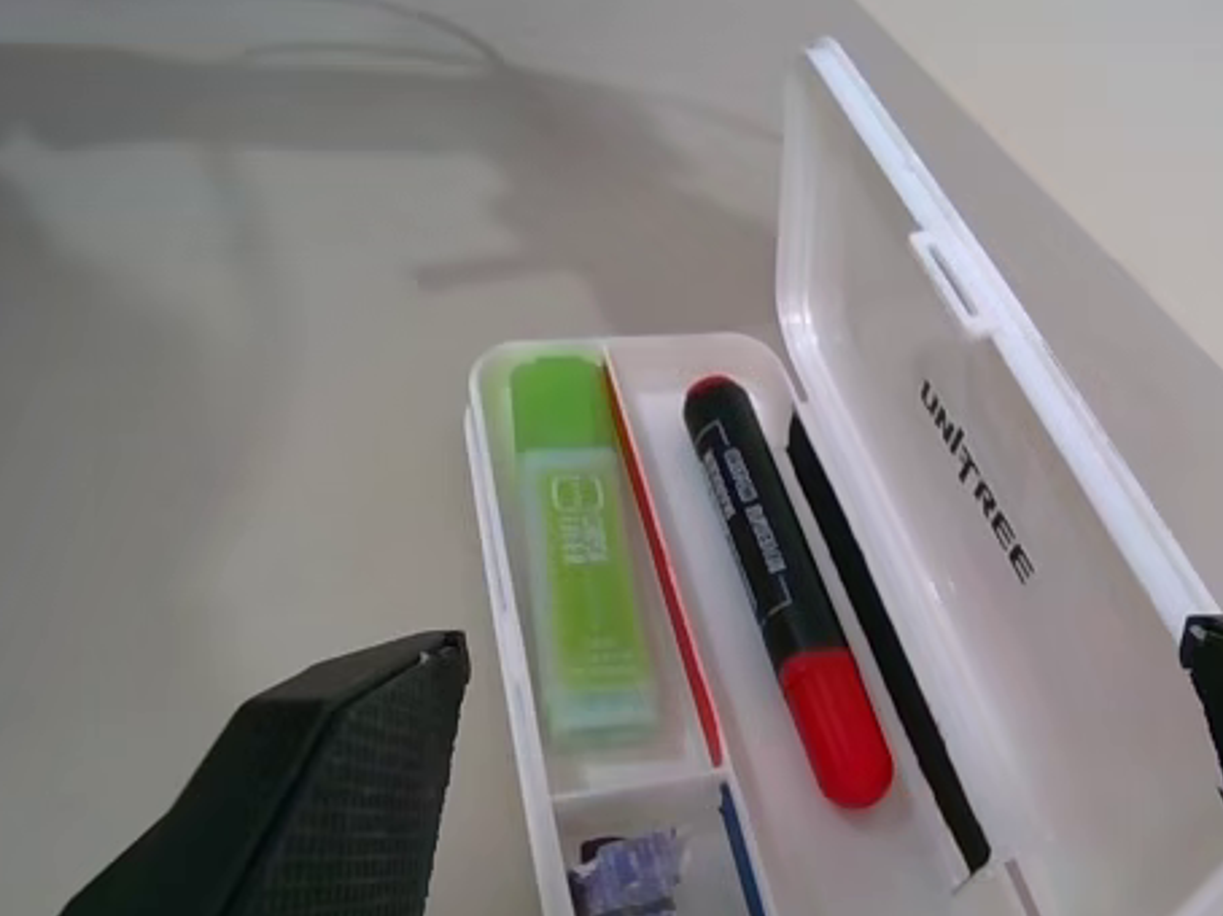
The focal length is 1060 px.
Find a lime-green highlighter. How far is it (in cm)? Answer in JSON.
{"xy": [591, 642], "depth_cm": 22.9}
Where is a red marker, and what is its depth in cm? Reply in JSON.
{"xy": [812, 661], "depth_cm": 23.5}
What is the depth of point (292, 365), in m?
0.292
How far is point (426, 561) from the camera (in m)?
0.260
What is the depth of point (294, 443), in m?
0.274
